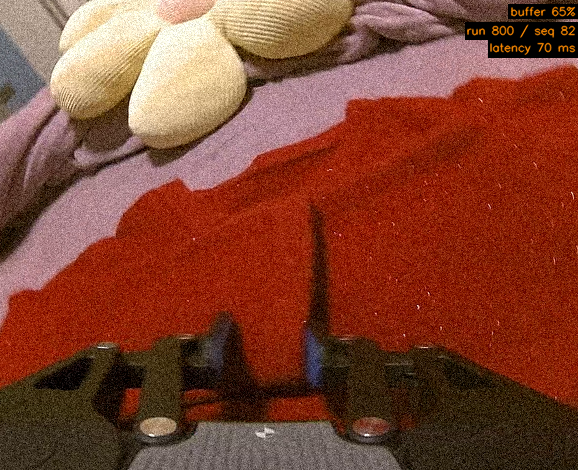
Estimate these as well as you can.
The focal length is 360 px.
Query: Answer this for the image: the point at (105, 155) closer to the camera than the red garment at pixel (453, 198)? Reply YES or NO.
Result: NO
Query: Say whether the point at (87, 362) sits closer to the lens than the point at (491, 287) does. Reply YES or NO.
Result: YES
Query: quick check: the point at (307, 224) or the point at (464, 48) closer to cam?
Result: The nearer to the camera, of the point at (307, 224) and the point at (464, 48), is the point at (307, 224).
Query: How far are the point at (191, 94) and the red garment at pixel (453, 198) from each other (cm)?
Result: Going straight from the point at (191, 94) to the red garment at pixel (453, 198) covers 32.4 centimetres.
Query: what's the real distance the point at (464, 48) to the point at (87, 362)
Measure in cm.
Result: Going straight from the point at (464, 48) to the point at (87, 362) covers 37.7 centimetres.
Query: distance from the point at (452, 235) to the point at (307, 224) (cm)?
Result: The distance of the point at (452, 235) from the point at (307, 224) is about 7.2 centimetres.
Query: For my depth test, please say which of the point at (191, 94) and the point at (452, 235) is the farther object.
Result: Of the point at (191, 94) and the point at (452, 235), the one sitting further away is the point at (191, 94).
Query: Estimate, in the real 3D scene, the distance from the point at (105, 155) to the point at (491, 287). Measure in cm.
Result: From the point at (105, 155) to the point at (491, 287) it is 52.9 centimetres.
